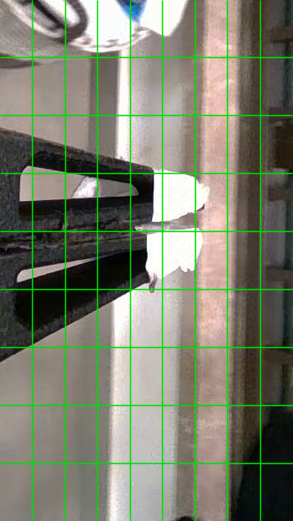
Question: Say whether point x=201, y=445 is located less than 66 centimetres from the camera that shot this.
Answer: No

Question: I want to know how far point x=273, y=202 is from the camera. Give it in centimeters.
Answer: 88.7 centimetres

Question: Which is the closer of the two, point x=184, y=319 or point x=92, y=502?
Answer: Point x=184, y=319

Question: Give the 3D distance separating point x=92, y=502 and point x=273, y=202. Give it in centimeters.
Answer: 64.3 centimetres

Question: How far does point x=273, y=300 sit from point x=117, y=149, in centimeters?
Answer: 37.9 centimetres

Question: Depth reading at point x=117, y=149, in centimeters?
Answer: 97.7 centimetres

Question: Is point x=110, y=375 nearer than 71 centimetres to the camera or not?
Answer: No

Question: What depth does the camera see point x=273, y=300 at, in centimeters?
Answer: 90.6 centimetres

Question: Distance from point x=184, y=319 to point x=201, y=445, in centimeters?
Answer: 19.9 centimetres

